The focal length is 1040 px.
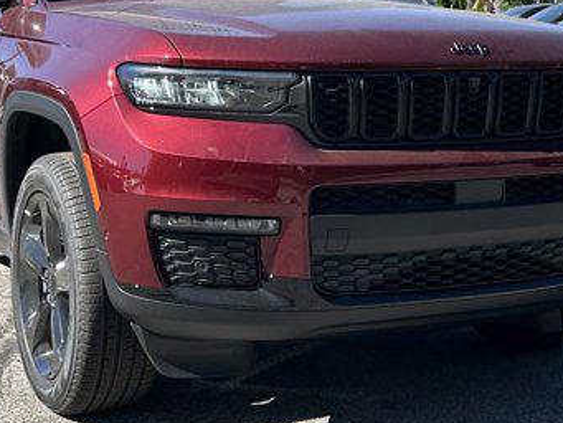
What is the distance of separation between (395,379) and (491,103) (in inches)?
47.2

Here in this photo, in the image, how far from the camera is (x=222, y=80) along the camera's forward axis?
2.78 meters

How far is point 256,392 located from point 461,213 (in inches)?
44.2

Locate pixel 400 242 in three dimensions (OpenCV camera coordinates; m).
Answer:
(0.32, 0.08, 2.84)

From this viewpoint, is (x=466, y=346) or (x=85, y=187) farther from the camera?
(x=466, y=346)

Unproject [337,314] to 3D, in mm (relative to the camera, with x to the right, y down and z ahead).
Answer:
(153, 280, 2855)

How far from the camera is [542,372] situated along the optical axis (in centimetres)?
382

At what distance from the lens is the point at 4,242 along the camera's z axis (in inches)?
152

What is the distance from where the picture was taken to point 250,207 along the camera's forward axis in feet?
8.99

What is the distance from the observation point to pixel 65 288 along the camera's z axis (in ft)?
10.7

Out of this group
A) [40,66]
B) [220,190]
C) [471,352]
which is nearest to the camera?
[220,190]

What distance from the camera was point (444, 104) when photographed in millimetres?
2916

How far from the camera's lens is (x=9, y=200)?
3.75 m

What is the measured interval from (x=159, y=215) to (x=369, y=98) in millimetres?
654

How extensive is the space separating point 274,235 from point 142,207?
1.18 ft

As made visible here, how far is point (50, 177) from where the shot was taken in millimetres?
3214

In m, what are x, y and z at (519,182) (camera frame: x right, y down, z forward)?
(0.69, -0.08, 3.00)

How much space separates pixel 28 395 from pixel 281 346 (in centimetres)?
96

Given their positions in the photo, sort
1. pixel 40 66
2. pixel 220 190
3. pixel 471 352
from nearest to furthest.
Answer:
pixel 220 190, pixel 40 66, pixel 471 352

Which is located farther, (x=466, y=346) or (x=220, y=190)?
(x=466, y=346)

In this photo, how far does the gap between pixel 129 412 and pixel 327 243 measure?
104cm

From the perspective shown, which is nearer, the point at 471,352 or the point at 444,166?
the point at 444,166

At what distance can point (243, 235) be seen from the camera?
109 inches
